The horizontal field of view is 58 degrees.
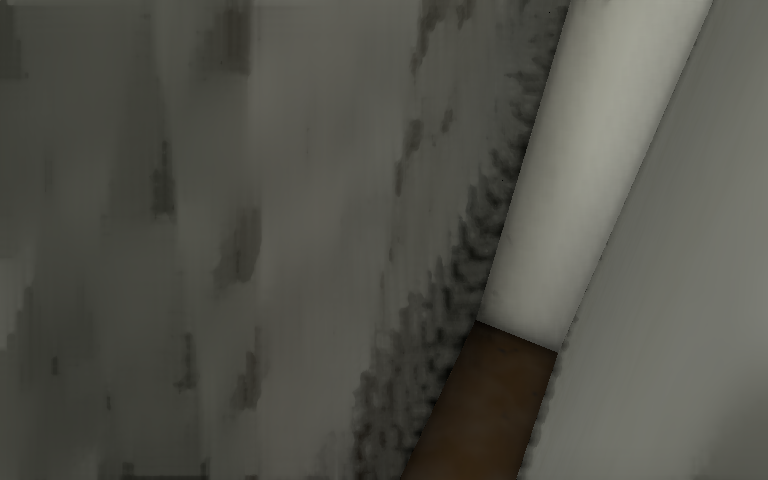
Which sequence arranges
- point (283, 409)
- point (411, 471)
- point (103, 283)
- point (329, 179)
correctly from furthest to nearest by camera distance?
point (411, 471) → point (283, 409) → point (329, 179) → point (103, 283)

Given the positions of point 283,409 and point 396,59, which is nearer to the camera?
point 396,59

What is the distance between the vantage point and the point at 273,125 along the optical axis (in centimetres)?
14.5

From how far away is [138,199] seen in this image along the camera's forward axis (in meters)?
0.110

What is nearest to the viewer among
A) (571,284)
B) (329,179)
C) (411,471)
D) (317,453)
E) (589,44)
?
(329,179)

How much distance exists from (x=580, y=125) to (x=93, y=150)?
568mm

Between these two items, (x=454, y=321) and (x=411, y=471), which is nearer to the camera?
(x=454, y=321)

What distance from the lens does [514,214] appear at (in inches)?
27.65

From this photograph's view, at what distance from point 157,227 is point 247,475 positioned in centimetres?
12.2

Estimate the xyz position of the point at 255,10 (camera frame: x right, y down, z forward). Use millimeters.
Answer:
(-23, -40, 123)

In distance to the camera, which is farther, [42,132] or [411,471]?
[411,471]

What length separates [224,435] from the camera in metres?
0.184

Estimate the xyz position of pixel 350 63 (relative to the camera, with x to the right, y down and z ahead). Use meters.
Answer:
(-0.008, -0.044, 0.172)

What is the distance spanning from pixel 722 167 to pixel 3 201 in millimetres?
203

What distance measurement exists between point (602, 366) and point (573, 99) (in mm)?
335

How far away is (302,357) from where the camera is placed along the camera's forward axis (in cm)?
22.4

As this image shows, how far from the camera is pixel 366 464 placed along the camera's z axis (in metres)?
0.432

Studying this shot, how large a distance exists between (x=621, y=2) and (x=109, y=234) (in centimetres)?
52.3

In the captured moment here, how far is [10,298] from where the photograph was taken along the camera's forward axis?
92 mm

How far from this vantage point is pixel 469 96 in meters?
0.321

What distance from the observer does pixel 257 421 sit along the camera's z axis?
205 millimetres

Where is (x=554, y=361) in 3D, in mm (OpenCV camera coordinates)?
(191, 136, 782)

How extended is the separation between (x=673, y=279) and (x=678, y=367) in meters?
0.062
